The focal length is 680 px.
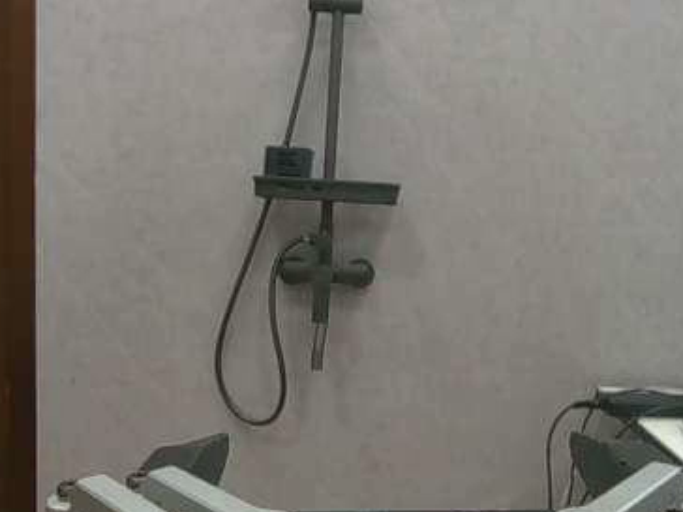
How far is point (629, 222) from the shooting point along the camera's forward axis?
4.698ft

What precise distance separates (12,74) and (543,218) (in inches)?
42.03

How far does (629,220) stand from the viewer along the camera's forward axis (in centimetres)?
143.2

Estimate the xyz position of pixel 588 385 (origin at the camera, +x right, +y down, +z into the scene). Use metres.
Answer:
(0.534, 0.280, 1.458)

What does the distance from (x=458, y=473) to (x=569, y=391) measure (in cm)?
30.0

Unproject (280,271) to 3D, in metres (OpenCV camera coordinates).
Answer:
(-0.126, 0.032, 1.422)

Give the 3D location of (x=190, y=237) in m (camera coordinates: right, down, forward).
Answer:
(-0.321, -0.040, 1.457)

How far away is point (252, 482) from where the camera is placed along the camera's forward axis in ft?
4.90

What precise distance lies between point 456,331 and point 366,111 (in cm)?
50.4

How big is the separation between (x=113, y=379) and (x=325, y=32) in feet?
2.86

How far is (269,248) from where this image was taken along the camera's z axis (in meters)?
1.46

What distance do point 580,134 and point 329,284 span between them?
24.15 inches

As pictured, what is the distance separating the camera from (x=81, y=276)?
4.805ft

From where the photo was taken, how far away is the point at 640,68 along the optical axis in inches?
55.49

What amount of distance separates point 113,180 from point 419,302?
70.1 centimetres

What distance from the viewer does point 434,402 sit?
4.830 ft

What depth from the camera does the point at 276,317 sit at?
4.814ft

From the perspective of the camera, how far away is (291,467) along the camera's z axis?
1493mm
